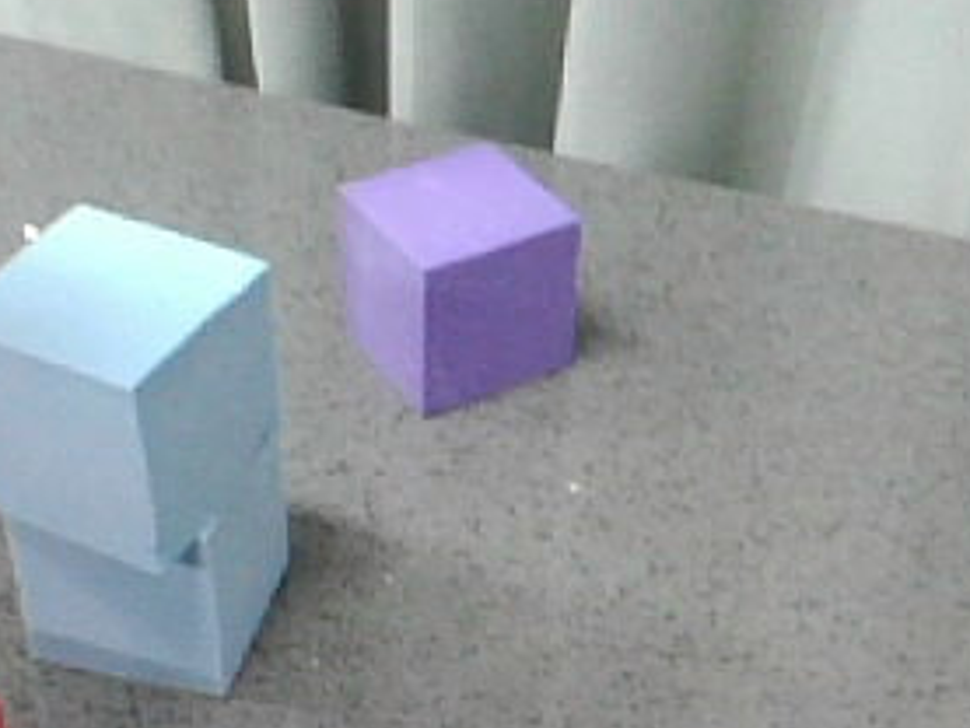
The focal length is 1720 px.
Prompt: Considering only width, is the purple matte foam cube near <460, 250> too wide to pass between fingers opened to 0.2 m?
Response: No

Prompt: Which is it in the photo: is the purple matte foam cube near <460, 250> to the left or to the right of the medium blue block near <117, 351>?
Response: Right

